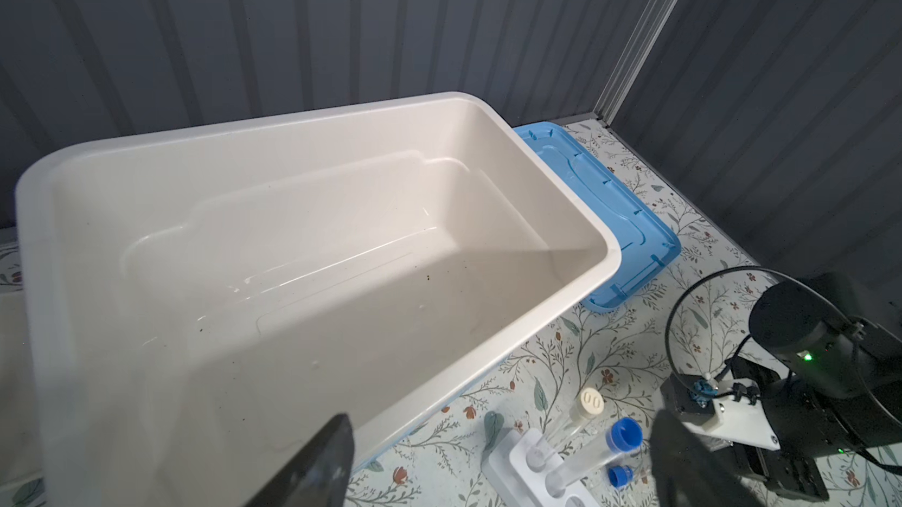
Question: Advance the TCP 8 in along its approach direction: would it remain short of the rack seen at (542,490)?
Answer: No.

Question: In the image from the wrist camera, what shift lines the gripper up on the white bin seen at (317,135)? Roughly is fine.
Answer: 6 in left / 1 in up.

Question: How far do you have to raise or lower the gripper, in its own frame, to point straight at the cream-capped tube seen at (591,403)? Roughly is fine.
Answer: 4 in down.

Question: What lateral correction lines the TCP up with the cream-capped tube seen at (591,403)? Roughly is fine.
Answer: 2 in right.

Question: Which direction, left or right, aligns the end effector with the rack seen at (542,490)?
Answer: Right.

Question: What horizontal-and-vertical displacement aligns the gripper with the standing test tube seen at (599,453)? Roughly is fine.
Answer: 3 in right / 5 in down.

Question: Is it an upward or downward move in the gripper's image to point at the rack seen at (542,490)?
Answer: Down.

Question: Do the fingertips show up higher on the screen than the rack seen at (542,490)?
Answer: Yes.

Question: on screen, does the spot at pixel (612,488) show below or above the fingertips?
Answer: Below.

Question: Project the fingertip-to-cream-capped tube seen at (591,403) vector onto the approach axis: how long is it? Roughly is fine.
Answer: 4 in.

